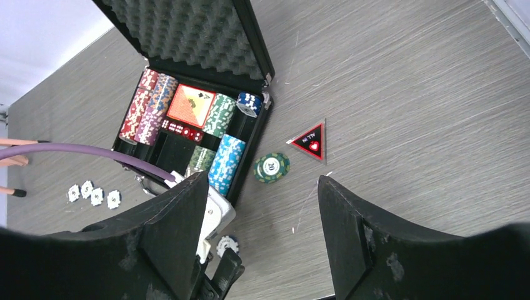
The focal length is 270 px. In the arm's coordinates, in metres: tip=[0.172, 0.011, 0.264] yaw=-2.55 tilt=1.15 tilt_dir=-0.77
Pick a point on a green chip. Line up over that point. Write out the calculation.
Green chip: pixel (273, 165)
Where the gripper would land: (341, 200)
Error right in the image ≈ -0.093 m
Error up in the image ≈ 0.050 m
Image right, in the arm's axes = (cos(yaw), sin(yaw)) = (cos(-2.55), sin(-2.55)) = (-0.830, -0.558)
Image up, in the arm's axes = (-sin(yaw), cos(yaw)) = (0.558, -0.830)
Move = error right · image right + error up · image up = -0.093 · (-0.830, -0.558) + 0.050 · (0.558, -0.830) = (0.105, 0.010) m
Target = tip + move = (0.172, 0.011) + (0.105, 0.010) = (0.277, 0.021) m
Distance to move = √(0.105² + 0.010²) = 0.105 m
Already lined up (within 0.02 m)? 0.105 ≥ 0.02, so no
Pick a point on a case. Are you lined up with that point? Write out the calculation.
Case: pixel (197, 39)
Where the gripper would land: (341, 200)
Error right in the image ≈ -0.185 m
Error up in the image ≈ 0.239 m
Image right, in the arm's axes = (cos(yaw), sin(yaw)) = (cos(-2.55), sin(-2.55)) = (-0.830, -0.558)
Image up, in the arm's axes = (-sin(yaw), cos(yaw)) = (0.558, -0.830)
Move = error right · image right + error up · image up = -0.185 · (-0.830, -0.558) + 0.239 · (0.558, -0.830) = (0.287, -0.095) m
Target = tip + move = (0.172, 0.011) + (0.287, -0.095) = (0.459, -0.084) m
Distance to move = √(0.287² + (-0.095)²) = 0.302 m
Lined up (within 0.02 m)? 0.302 ≥ 0.02, so no
